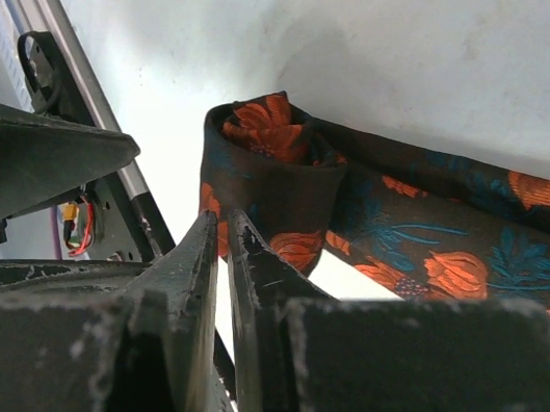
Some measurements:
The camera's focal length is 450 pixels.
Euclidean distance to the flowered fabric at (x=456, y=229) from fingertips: 7 centimeters
